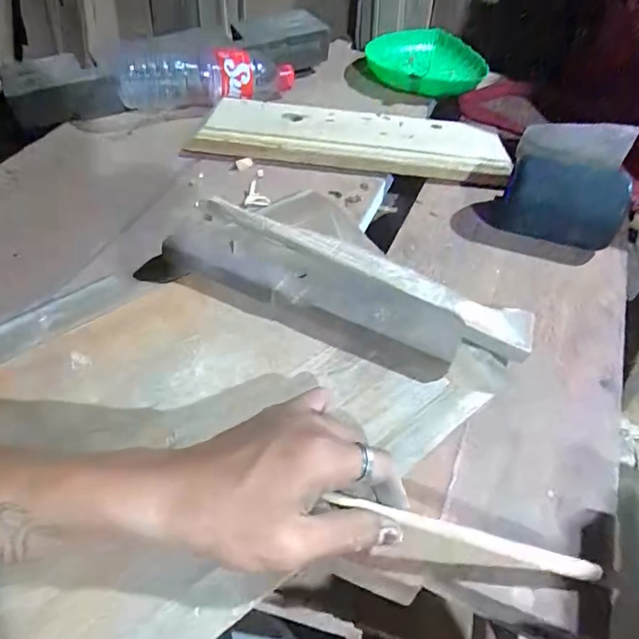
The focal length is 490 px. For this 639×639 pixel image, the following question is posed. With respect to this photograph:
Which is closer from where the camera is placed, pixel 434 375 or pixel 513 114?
pixel 434 375

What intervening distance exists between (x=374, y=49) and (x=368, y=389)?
62.3 centimetres

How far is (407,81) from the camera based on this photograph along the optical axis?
0.687m

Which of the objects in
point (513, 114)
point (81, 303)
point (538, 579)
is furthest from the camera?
point (513, 114)

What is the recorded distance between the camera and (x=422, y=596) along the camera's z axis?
0.376 meters

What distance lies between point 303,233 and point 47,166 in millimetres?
344

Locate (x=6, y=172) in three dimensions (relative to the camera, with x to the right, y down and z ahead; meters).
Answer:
(-0.354, -0.166, 0.552)

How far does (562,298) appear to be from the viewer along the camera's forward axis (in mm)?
455

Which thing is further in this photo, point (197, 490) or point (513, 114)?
point (513, 114)

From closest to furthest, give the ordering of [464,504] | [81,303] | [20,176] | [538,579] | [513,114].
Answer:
[538,579], [464,504], [81,303], [20,176], [513,114]

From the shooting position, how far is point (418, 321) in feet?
1.191

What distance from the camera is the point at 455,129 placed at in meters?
0.583

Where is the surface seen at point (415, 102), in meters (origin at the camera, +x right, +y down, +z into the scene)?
(0.140, -0.315, 0.710)

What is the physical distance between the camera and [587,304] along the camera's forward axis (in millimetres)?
452

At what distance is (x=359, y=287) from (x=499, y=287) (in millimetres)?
154

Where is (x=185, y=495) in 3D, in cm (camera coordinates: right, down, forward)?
(-6.6, 8.7, 24.0)

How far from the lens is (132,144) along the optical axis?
1.971 feet

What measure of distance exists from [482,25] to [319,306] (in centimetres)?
82.8

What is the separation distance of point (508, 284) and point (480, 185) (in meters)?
0.160

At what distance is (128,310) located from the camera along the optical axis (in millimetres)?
385

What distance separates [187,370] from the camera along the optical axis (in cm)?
35.3

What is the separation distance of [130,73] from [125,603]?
22.32 inches
